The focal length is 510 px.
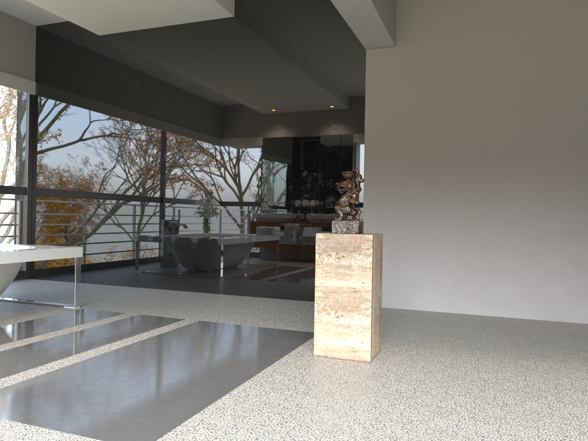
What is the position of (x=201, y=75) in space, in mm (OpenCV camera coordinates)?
(-945, -1434, 5221)

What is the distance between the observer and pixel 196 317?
393 centimetres

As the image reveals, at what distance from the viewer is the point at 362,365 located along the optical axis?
272 cm

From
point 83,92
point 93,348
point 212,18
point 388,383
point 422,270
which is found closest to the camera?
point 388,383

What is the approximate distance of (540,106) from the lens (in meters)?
4.09

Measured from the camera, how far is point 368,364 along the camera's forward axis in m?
2.73

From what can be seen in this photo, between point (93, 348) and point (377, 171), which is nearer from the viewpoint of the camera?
point (93, 348)

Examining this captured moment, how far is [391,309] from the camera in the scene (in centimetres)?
442

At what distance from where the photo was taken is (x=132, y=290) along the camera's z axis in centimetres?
524

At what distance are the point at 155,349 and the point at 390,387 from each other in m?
1.38

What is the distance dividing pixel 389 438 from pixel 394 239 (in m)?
2.80

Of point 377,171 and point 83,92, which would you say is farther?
point 83,92

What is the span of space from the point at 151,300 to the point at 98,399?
259cm

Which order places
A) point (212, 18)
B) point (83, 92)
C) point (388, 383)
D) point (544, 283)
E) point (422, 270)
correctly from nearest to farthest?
point (388, 383) → point (544, 283) → point (422, 270) → point (212, 18) → point (83, 92)

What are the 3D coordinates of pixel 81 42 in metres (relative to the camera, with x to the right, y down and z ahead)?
(-2.41, -1.96, 5.79)

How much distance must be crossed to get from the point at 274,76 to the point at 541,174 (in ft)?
8.33

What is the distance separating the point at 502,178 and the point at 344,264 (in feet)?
6.75

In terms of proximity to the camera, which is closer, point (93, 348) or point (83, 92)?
point (93, 348)

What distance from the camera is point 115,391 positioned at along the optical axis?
225 cm

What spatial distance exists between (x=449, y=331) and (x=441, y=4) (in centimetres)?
275

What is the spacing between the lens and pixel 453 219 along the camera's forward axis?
14.2 feet

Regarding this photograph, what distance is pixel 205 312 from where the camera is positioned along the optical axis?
13.5 feet

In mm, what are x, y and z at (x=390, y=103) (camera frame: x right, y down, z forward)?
(855, -993, 4525)
